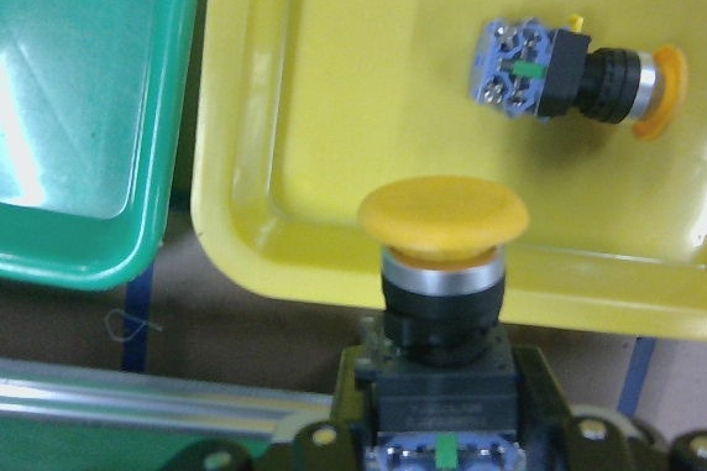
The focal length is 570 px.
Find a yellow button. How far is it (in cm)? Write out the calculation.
Position in the image: (433, 218)
Endpoints: (359, 219), (528, 219)
Span in pixels = 528 - 359 = 169 px
Actual span ≈ 3.8 cm
Distance = focal length · actual span / span in pixels = 570 · 3.8 / 169 = 12.8 cm
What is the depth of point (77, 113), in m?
0.25
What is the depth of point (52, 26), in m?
0.24
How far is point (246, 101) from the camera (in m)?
0.24
